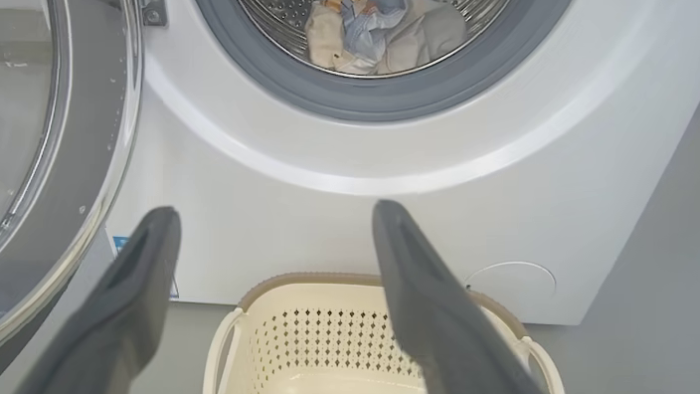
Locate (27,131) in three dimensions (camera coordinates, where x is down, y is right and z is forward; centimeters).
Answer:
(-3.8, -19.9, 27.8)

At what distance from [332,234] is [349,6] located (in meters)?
0.26

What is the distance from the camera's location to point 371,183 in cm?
51.2

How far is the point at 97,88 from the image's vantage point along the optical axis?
27.3cm

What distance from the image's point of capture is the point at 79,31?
26.8 centimetres

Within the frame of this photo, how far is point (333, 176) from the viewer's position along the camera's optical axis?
0.51 metres

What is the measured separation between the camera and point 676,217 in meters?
0.84

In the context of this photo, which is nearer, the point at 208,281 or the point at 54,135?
the point at 54,135

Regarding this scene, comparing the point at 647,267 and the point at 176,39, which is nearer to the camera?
the point at 176,39

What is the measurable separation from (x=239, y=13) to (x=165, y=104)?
11.1 centimetres

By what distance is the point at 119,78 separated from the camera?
0.858ft

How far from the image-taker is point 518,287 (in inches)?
23.28

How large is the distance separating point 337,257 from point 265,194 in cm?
11.6

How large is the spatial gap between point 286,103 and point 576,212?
306mm

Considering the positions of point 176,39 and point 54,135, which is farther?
point 176,39

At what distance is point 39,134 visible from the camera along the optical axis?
28.7cm

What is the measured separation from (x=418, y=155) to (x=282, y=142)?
135 mm

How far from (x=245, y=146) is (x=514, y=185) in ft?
0.87

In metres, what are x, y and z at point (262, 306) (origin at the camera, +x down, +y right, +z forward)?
(0.112, -0.090, 0.513)

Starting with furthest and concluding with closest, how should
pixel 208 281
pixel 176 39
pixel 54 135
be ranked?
pixel 208 281, pixel 176 39, pixel 54 135

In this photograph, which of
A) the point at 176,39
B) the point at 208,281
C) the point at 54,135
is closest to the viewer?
the point at 54,135

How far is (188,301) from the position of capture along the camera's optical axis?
63.9 cm

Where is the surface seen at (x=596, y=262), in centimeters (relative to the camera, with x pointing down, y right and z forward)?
(6.7, 25.9, 56.3)
